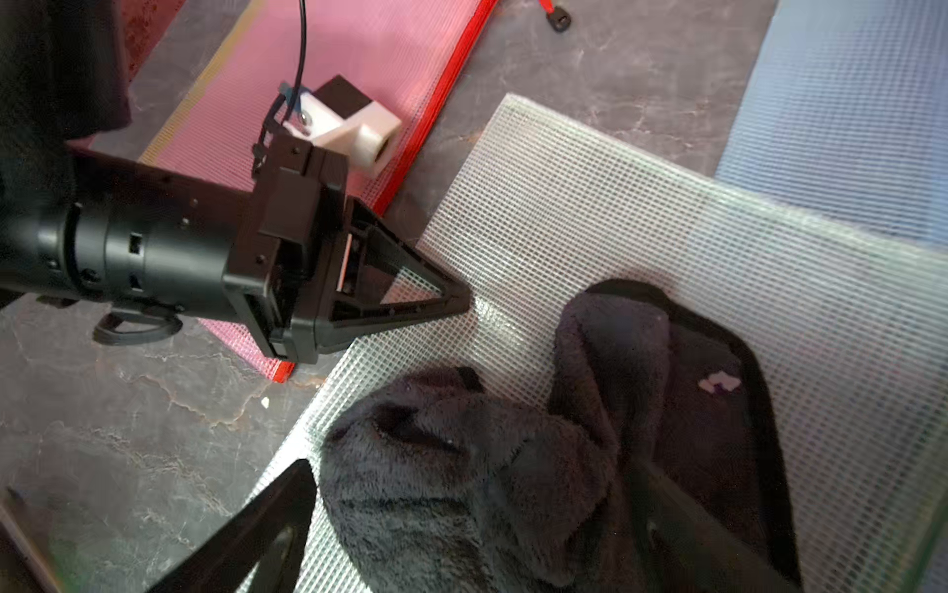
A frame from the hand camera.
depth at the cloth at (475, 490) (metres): 0.136
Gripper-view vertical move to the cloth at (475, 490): down
